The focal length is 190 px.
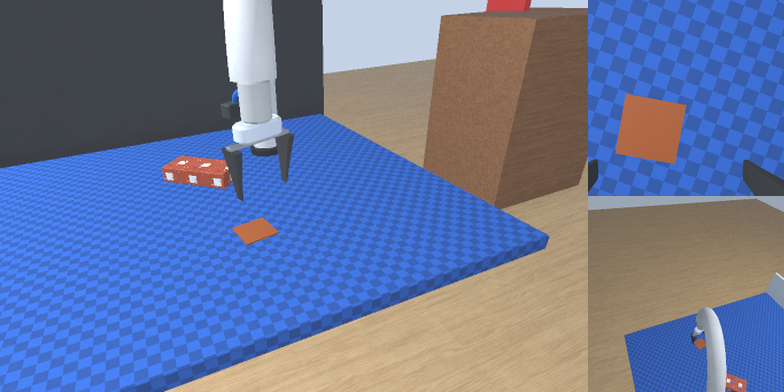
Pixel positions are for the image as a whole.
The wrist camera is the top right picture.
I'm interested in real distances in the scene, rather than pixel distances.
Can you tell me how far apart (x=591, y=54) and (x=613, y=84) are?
0.039 meters

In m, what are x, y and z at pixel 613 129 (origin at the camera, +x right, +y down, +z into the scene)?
(-0.078, 0.034, 0.201)

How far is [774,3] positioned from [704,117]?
0.141m

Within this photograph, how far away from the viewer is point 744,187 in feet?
0.705

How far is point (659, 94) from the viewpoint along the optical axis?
202 mm

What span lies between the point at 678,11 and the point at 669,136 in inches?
5.24

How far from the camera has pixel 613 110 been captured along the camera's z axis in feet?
0.655

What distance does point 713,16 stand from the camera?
0.202m

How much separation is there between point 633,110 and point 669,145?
0.053 meters

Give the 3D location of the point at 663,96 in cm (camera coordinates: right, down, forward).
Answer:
(-2.4, -0.1, 20.3)

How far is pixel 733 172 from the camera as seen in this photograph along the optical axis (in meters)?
0.213

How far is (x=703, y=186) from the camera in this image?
0.212 metres

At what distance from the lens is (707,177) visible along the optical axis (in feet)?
0.693

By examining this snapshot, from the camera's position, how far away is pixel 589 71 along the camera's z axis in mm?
195

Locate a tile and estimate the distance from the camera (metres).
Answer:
(650, 128), 0.201 metres
